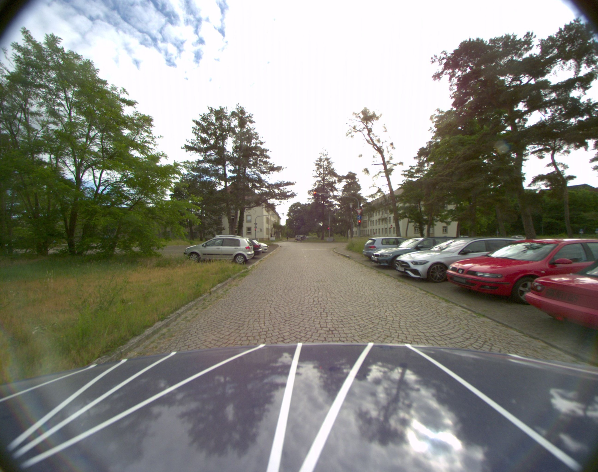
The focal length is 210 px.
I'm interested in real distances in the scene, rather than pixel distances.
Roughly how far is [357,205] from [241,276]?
4004 cm

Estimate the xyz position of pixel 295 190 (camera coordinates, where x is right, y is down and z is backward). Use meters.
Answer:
(-0.68, -6.96, -30.74)

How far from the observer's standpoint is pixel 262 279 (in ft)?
26.8

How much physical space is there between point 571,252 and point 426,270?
3516mm

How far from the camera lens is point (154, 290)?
20.0 feet

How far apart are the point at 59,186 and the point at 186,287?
22.4ft

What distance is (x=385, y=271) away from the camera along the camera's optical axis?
395 inches

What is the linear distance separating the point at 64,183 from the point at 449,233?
74.3 m

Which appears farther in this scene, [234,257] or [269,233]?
[269,233]

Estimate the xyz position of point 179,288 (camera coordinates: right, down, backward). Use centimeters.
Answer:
(-349, 144, -606)

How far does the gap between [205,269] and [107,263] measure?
4.71 m

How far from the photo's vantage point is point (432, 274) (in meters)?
6.84

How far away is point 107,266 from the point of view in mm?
8966

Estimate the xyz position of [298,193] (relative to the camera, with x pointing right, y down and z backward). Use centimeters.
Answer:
(-27, -661, -3083)

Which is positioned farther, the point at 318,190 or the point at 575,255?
the point at 318,190

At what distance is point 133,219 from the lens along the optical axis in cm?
843

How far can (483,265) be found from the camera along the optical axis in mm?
5660

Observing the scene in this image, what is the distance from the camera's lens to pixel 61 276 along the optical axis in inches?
291

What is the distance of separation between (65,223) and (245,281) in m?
8.14

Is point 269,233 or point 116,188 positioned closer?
point 116,188

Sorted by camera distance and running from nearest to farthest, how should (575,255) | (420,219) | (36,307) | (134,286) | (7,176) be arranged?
(36,307) → (575,255) → (134,286) → (7,176) → (420,219)

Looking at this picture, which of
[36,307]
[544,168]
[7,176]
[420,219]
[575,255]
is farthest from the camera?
[420,219]

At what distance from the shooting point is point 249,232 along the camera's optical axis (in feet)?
207
